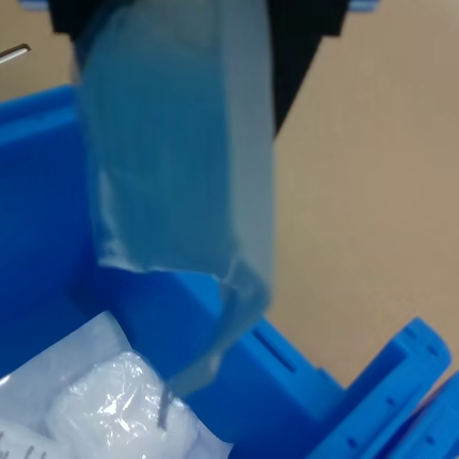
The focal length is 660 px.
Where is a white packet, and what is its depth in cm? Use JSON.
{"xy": [21, 397], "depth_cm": 27.6}
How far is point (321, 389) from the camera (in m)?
0.234
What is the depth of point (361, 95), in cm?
42.9
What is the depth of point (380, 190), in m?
0.384
